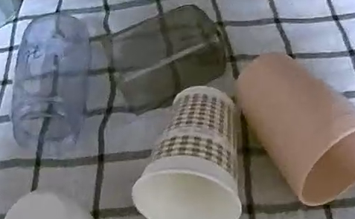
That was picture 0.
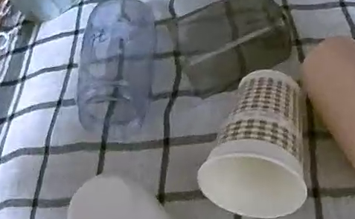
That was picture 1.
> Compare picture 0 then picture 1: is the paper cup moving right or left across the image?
Right
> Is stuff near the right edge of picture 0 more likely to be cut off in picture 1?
Yes
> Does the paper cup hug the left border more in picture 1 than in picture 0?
No
